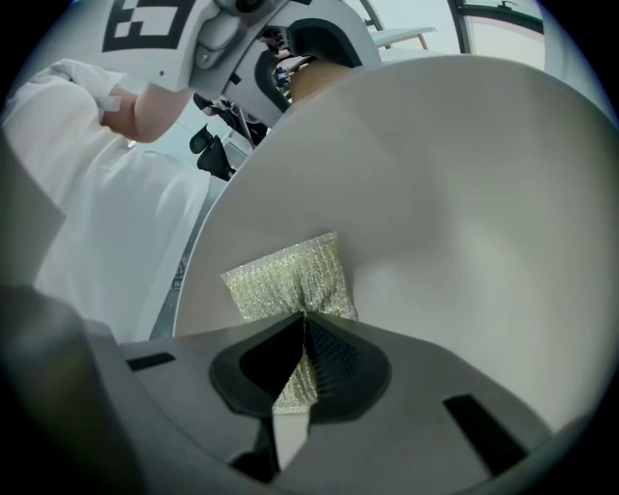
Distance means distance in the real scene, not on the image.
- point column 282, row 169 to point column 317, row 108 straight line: 46 mm.
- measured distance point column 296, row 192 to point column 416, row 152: 88 mm.
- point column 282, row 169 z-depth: 92 mm.
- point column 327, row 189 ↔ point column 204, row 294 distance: 122 mm.
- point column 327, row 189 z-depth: 101 mm.
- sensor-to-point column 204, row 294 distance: 94 mm.
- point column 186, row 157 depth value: 1437 mm.
